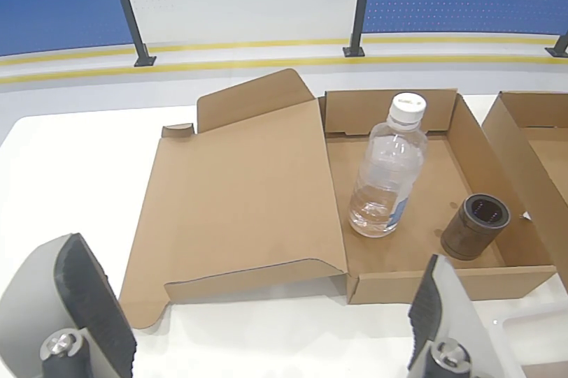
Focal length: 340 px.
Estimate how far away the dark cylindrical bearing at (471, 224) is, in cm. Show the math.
Actual span: about 4.9 cm
Opposite edges: (457, 211), (490, 241)
Span in the image = sqrt((490 - 457)^2 + (241 - 211)^2) = 45 px
Distance from the camera = focal length * actual span / span in the image = 340 * 4.9 / 45 = 37.0 cm
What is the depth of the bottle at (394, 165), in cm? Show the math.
Actual span: about 5.7 cm
Opposite edges: (364, 156), (418, 173)
Span in the image = sqrt((418 - 364)^2 + (173 - 156)^2) = 57 px
Distance from the camera = focal length * actual span / span in the image = 340 * 5.7 / 57 = 34.0 cm
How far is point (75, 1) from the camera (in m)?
2.07
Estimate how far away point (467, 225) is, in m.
0.37
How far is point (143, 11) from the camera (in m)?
2.14
